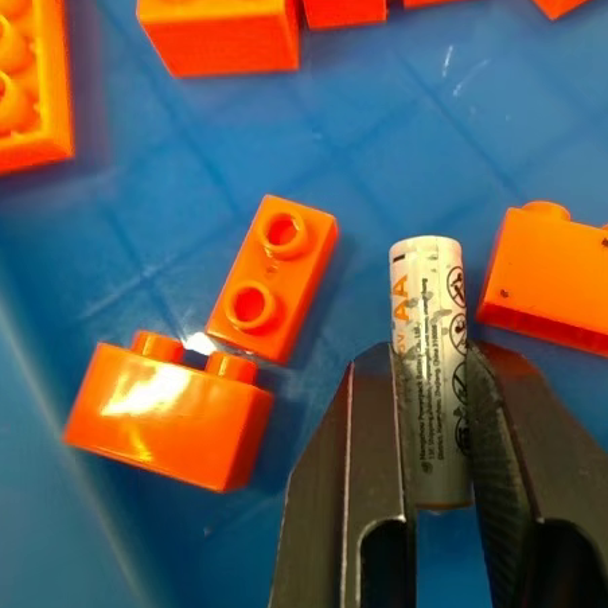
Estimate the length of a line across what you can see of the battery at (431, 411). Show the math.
Physical size ≈ 4.8 cm
Edge pixels: (426, 235), (434, 507)
Size in pixels = sqrt((434 - 426)^2 + (507 - 235)^2) = 272 px
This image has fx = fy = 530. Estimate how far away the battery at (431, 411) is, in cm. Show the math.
Distance = focal length * physical size / size in pixels = 530 * 4.8 / 272 = 9.4 cm
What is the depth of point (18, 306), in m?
0.11
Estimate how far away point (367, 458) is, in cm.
6.6
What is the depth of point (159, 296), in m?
0.12
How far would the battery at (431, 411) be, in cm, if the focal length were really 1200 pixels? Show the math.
Distance = focal length * physical size / size in pixels = 1200 * 4.8 / 272 = 21.2 cm
